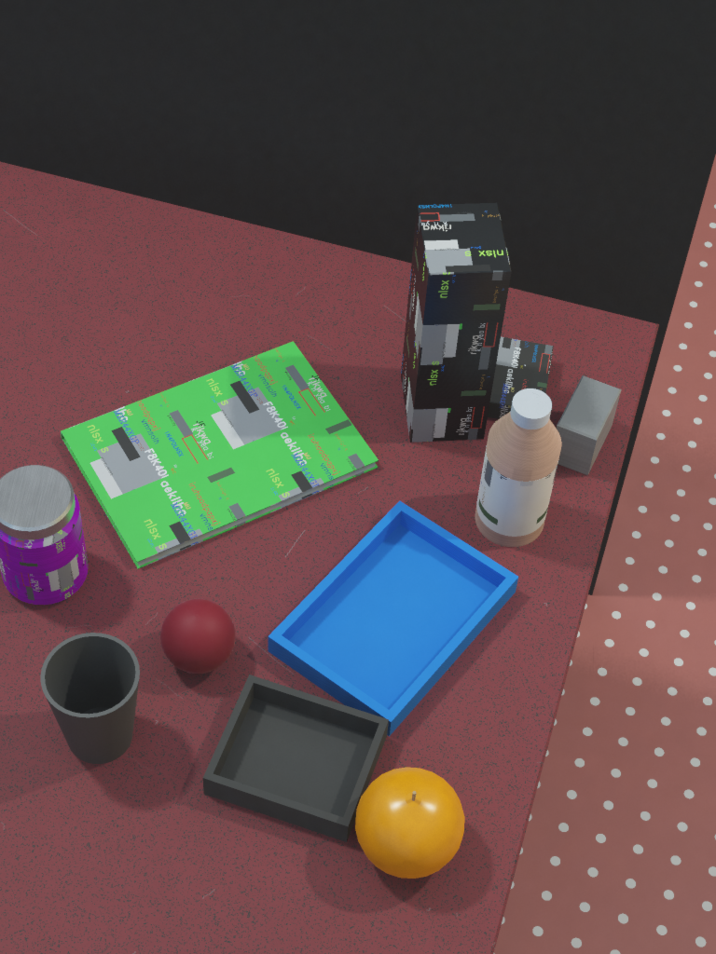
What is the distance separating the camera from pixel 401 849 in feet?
3.723

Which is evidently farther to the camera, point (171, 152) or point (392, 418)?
point (171, 152)

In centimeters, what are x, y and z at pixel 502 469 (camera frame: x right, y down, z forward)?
(11.2, -0.6, 129.0)

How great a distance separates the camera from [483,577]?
4.389ft

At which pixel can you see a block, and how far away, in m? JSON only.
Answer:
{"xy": [586, 423], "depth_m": 1.381}

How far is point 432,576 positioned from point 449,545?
0.093ft

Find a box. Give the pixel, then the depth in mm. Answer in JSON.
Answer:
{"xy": [518, 373], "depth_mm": 1450}

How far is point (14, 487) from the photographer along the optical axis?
1.250 m

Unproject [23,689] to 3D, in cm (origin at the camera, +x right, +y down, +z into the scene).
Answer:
(-25.3, 16.1, 126.2)

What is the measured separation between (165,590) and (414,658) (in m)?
0.205

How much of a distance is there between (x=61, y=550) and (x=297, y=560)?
0.197 meters

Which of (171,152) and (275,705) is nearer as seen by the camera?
(275,705)

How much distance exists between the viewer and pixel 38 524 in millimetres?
1230

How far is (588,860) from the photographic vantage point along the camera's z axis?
6.357 ft

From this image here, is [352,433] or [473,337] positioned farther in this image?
[352,433]

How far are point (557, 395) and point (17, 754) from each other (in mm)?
560

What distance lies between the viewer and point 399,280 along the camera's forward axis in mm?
1541

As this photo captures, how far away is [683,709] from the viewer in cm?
206.6

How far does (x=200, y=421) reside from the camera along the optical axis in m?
1.416
